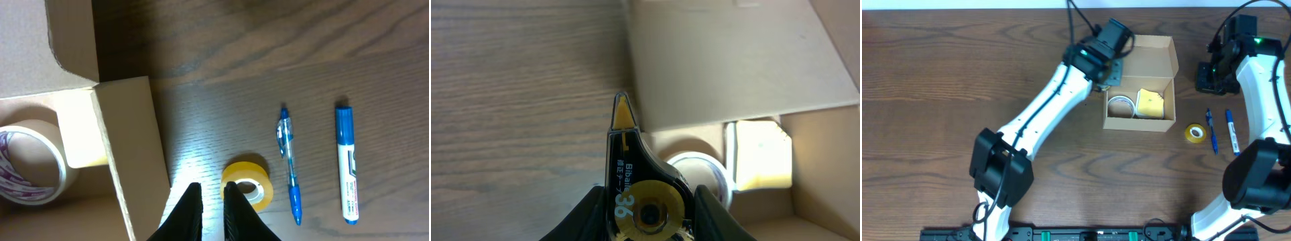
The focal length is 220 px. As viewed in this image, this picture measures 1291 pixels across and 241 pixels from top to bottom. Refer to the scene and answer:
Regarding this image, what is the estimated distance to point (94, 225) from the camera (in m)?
0.206

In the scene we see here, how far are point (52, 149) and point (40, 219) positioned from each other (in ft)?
0.263

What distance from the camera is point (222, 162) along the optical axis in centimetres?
24.3

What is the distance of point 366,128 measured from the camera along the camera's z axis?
0.749 ft

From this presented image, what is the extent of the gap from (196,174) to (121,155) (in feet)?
0.388

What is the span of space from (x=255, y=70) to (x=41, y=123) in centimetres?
22.7

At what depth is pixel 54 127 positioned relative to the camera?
0.229 metres

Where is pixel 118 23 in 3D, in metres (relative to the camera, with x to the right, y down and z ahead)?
(-0.090, -0.091, 0.206)

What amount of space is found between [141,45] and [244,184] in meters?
0.183

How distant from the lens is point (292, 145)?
0.753ft

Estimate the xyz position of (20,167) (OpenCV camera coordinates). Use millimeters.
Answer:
(-223, 56, 250)

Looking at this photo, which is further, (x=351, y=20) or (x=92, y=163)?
(x=92, y=163)

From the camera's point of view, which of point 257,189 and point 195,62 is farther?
point 257,189

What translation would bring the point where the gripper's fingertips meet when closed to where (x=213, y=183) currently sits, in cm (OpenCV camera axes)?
(0.1, 3.8, 15.6)

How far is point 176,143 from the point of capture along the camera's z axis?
9.37 inches

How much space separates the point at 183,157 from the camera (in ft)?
0.796

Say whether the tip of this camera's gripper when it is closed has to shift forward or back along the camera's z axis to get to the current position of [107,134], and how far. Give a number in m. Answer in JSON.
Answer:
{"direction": "forward", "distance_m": 0.035}

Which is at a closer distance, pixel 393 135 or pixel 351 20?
pixel 351 20

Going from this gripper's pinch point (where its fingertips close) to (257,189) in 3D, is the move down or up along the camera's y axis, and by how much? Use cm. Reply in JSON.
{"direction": "down", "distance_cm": 4.2}

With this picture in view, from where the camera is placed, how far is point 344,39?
0.671 ft

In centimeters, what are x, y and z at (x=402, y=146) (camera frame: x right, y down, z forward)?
(20.5, 2.9, 23.2)

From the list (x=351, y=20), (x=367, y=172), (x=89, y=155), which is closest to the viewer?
(x=351, y=20)

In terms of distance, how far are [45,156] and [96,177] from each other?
0.061 m

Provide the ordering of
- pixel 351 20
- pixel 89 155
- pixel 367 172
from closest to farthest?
pixel 351 20 → pixel 89 155 → pixel 367 172

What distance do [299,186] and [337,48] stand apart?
149mm

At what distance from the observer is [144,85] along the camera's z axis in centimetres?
20.2

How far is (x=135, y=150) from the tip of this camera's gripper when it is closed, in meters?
0.096
